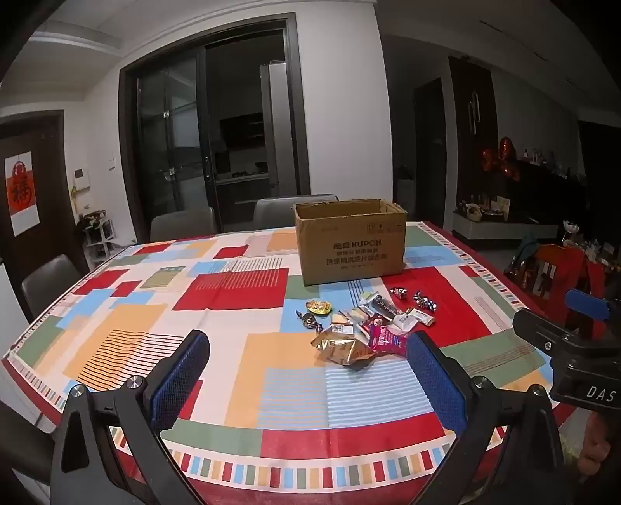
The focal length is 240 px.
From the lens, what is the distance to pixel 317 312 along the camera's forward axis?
41.9 centimetres

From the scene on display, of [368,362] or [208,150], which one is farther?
[208,150]

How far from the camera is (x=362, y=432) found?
21.7 centimetres

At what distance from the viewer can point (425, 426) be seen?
0.678ft

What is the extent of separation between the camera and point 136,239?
174.1cm

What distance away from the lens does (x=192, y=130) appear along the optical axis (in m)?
1.485

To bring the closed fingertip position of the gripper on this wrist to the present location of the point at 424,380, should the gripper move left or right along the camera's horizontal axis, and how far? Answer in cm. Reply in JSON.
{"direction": "right", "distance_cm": 5.1}

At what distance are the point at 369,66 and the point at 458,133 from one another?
57.80 inches

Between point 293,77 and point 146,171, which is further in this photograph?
point 146,171

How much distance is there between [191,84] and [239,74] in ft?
6.092

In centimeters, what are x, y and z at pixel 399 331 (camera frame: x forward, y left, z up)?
(35.9, -15.1, -11.0)

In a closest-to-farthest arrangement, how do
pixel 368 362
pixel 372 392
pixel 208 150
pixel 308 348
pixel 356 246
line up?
pixel 372 392 < pixel 368 362 < pixel 308 348 < pixel 356 246 < pixel 208 150

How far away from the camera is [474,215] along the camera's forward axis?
1.995 metres

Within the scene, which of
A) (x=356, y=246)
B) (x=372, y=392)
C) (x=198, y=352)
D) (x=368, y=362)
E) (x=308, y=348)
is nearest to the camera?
(x=198, y=352)

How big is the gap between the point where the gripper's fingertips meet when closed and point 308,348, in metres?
0.242

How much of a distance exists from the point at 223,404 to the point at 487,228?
278.2 cm

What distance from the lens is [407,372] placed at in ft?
0.940

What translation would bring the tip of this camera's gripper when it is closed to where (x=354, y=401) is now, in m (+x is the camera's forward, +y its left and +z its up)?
(0.129, -0.059, -0.136)

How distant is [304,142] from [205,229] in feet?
3.057

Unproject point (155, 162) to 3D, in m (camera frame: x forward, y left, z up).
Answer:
(1.579, 1.280, 0.857)

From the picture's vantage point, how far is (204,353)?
0.099m

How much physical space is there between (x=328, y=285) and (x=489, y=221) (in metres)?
2.491

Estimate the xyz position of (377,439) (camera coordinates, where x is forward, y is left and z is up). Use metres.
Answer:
(0.205, -0.078, -0.196)

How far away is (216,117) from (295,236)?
3.459 m

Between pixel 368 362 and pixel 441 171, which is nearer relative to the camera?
pixel 368 362

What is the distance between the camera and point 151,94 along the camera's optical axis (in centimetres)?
129.8

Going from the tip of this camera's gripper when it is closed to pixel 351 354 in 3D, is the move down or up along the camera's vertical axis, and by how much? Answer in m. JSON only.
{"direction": "down", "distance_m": 0.083}
